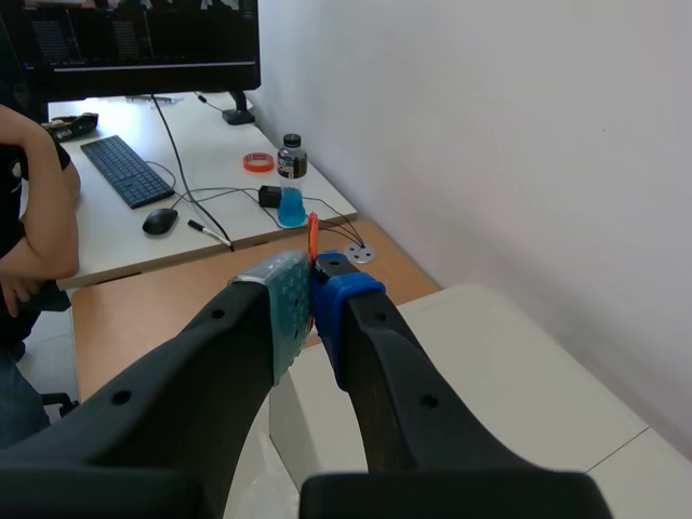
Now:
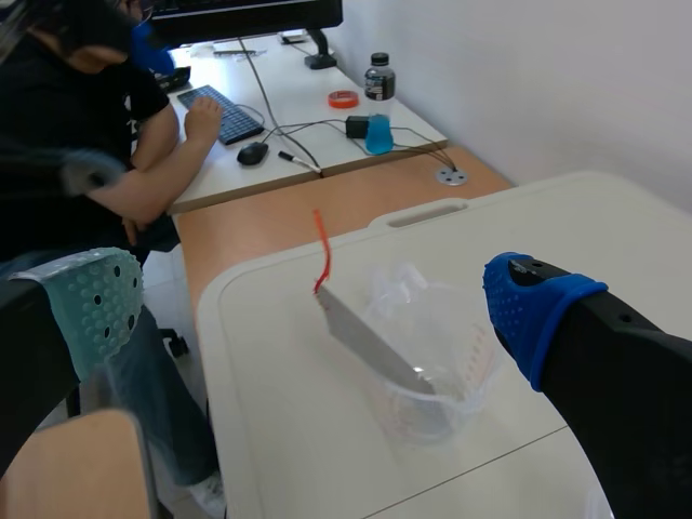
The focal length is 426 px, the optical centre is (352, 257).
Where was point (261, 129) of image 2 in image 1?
[171, 192]
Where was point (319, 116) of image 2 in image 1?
[232, 180]
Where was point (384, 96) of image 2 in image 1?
[295, 175]
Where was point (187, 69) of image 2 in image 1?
[94, 117]
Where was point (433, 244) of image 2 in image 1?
[324, 371]
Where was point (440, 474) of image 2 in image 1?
out of view
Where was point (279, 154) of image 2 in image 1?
[189, 222]
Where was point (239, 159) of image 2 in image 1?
[145, 228]
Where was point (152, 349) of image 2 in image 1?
[35, 434]
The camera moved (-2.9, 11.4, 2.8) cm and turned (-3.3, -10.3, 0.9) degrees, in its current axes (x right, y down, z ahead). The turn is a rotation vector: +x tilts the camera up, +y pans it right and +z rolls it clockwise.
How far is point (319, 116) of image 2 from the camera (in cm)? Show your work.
In image 1: (232, 180)
Lens distortion: small
Corrected for the turn = (232, 180) rotated by (3.3, 10.3, -0.9) degrees = (309, 159)
Disparity in y = 159 − 116 = 43 px
Pixels from centre = 159 − 257 = -98 px
Depth = (focal length × move down − pixels from centre × move ahead) / disparity = (426 × 11.4 − (-98) × 2.8) / 43 = (4856.4 − (-274.4)) / 43 = 5130.8 / 43 = 119.3 cm
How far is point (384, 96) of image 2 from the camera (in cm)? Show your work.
In image 1: (295, 175)
Lens distortion: small
Corrected for the turn = (295, 175) rotated by (3.3, 10.3, -0.9) degrees = (370, 150)
Disparity in y = 150 − 96 = 54 px
Pixels from centre = 150 − 257 = -107 px
Depth = (focal length × move down − pixels from centre × move ahead) / disparity = (426 × 11.4 − (-107) × 2.8) / 54 = (4856.4 − (-299.6)) / 54 = 5156 / 54 = 95.5 cm
